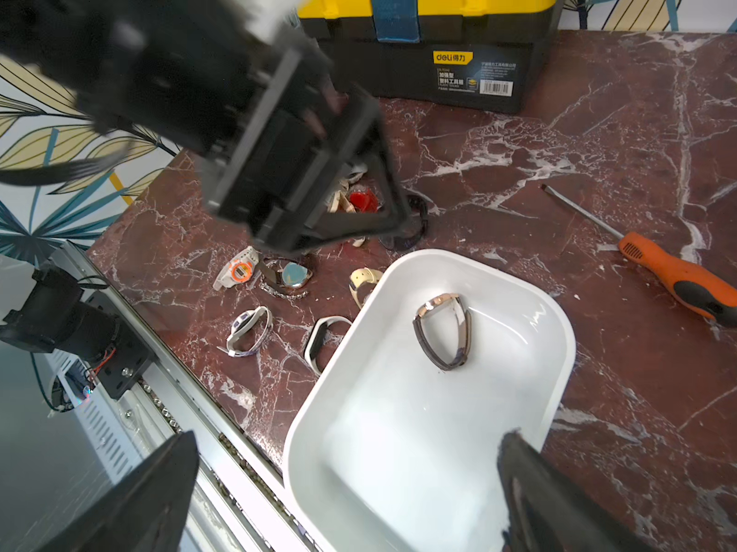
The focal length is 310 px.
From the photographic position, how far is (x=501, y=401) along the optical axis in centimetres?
29.5

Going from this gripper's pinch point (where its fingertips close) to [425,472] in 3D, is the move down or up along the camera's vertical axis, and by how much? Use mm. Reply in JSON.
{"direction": "down", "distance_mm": 113}

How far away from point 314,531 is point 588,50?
2.127 feet

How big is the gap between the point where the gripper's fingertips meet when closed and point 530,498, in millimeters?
50

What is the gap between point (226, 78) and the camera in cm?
10.5

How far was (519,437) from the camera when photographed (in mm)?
94

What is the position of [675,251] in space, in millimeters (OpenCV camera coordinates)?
(294, -23, 328)

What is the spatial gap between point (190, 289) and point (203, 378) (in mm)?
140

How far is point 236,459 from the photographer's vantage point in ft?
1.081

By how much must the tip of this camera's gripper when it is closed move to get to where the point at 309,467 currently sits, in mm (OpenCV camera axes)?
(-48, 117, 192)

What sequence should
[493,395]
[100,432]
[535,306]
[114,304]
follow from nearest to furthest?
[535,306]
[493,395]
[100,432]
[114,304]

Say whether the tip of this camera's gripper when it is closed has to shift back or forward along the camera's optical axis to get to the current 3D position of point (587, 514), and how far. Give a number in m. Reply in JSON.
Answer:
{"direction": "back", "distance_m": 0.028}

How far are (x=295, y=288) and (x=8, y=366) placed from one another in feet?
1.683

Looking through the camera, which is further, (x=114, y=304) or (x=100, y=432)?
(x=114, y=304)

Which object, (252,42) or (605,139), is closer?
(252,42)

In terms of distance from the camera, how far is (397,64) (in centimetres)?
47.0

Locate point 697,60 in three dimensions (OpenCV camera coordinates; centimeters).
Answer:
(40.9, -25.2, 42.5)

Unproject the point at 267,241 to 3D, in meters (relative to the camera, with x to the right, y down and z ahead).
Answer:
(-0.043, -0.014, 0.128)

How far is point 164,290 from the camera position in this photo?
462 millimetres

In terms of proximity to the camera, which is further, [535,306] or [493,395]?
[493,395]

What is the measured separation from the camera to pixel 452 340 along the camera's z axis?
1.081 ft

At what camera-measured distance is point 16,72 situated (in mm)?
448

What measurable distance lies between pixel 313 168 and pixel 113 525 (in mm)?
109

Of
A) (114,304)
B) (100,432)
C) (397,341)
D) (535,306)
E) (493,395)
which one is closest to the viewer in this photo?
(535,306)

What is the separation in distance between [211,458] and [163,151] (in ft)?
2.103

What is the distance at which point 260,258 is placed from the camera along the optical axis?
438 mm

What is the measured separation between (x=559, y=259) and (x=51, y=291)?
1.874ft
